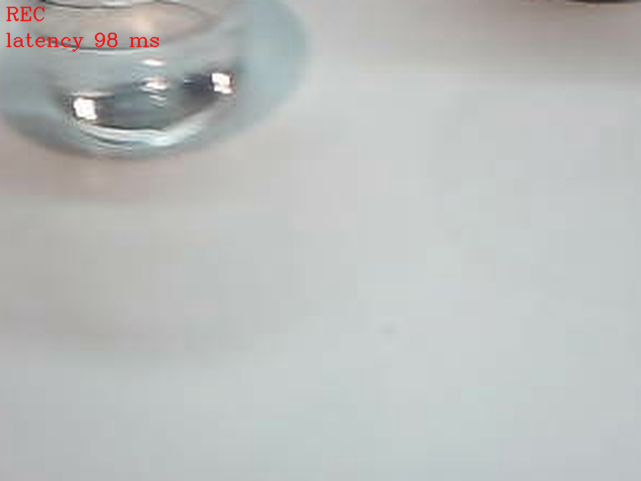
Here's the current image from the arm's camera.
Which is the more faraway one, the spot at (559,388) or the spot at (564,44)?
The spot at (564,44)
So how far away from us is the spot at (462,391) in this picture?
~0.232 m
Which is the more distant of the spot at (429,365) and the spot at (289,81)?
The spot at (289,81)
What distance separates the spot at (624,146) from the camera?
~0.289 m
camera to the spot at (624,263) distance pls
~0.257 m
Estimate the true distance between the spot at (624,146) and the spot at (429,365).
~0.101 m
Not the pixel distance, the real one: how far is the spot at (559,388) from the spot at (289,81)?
~0.138 m
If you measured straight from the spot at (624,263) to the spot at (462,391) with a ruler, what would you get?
~0.061 m
